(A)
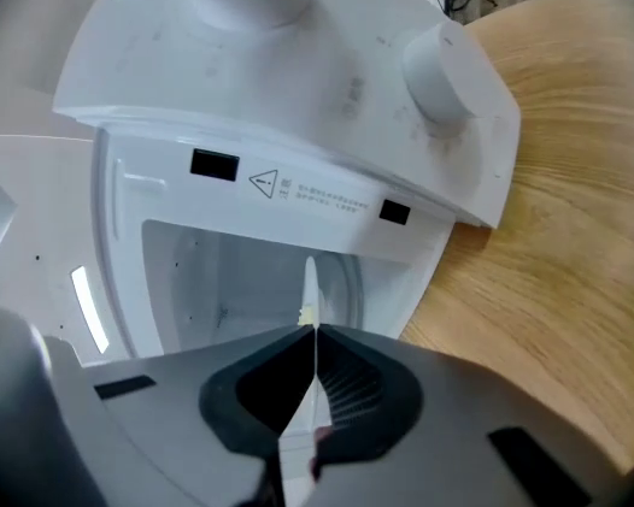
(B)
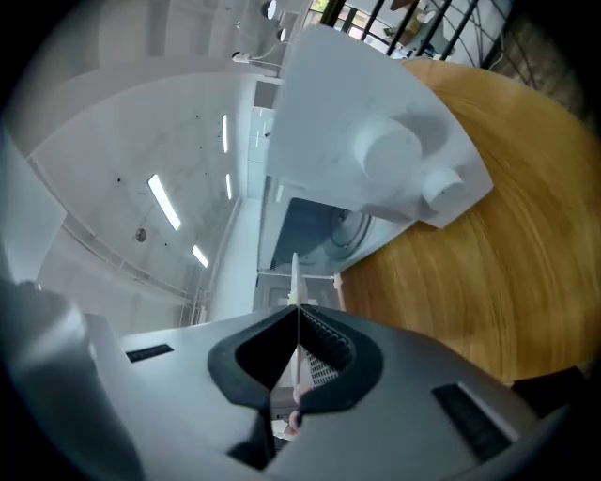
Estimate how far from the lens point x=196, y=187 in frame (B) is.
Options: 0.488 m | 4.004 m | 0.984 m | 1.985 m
4.004 m
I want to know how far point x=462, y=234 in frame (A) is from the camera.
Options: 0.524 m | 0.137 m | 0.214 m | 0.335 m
0.137 m
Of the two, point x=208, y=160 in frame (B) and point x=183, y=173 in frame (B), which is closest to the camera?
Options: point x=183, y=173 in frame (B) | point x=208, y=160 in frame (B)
point x=183, y=173 in frame (B)
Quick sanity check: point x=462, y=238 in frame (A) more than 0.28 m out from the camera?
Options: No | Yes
No
